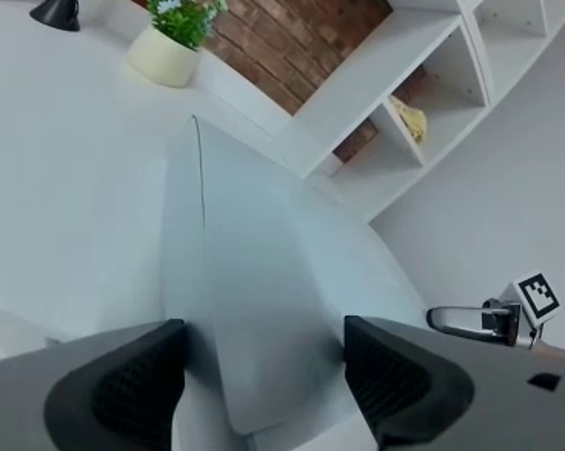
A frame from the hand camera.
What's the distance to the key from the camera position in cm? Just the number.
not found
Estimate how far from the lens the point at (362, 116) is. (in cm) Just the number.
42.7
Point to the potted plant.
(176, 33)
